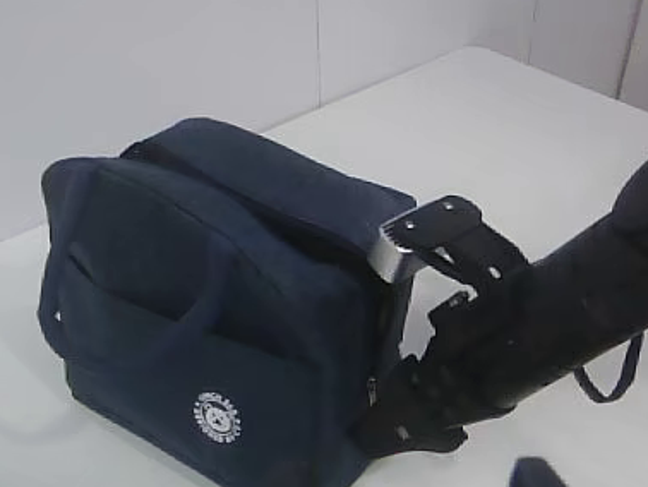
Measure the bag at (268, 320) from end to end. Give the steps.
Real size ≈ 20.9 cm
Endpoints: (49, 254), (396, 359)
Size in the image = sqrt((396 - 49)^2 + (359 - 254)^2) = 363 px
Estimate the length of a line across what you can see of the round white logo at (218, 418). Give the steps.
Real size ≈ 3.2 cm
Endpoints: (198, 398), (237, 437)
Size in the image = sqrt((237 - 198)^2 + (437 - 398)^2) = 55 px
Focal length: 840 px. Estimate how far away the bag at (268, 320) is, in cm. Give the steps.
Depth = focal length * real size / size in the image = 840 * 20.9 / 363 = 48.4 cm
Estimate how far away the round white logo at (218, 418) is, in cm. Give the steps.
Depth = focal length * real size / size in the image = 840 * 3.2 / 55 = 48.9 cm
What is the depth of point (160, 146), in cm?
48.6
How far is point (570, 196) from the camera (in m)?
0.828
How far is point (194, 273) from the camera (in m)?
0.442
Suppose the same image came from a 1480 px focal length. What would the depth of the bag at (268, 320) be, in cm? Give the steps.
Depth = focal length * real size / size in the image = 1480 * 20.9 / 363 = 85.2 cm
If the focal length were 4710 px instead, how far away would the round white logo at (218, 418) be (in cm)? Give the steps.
Depth = focal length * real size / size in the image = 4710 * 3.2 / 55 = 274.0 cm
